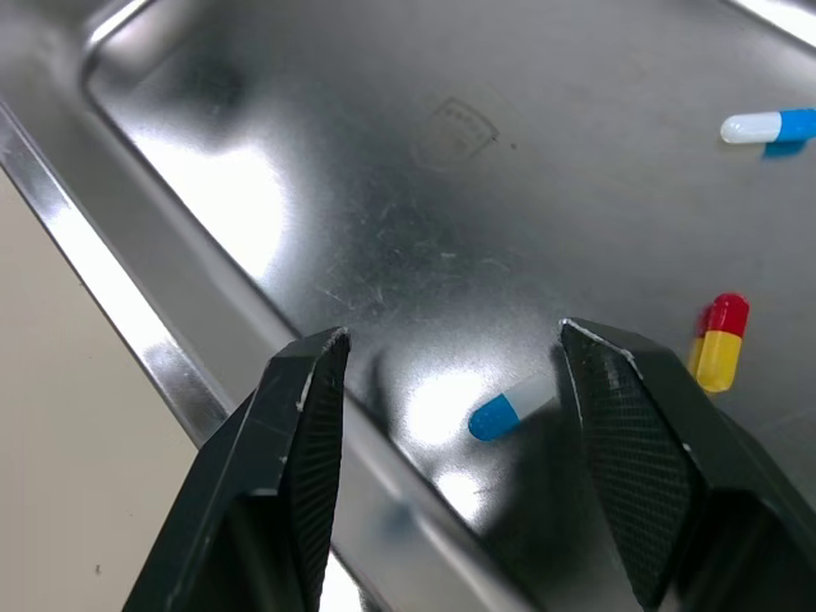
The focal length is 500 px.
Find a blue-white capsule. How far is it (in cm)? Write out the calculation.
Location: (509, 407)
Edges: (470, 432), (552, 383)
Size in pixels = sqrt((552 - 470)^2 + (432 - 383)^2) = 96 px
Physical size: about 2.2 cm
Depth = focal length * physical size / size in pixels = 500 * 2.2 / 96 = 11.5 cm
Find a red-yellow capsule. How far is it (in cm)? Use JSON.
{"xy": [718, 342], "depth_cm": 10.7}
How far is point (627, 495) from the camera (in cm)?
7.4
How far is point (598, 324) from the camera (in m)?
0.106
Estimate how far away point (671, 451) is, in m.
0.061
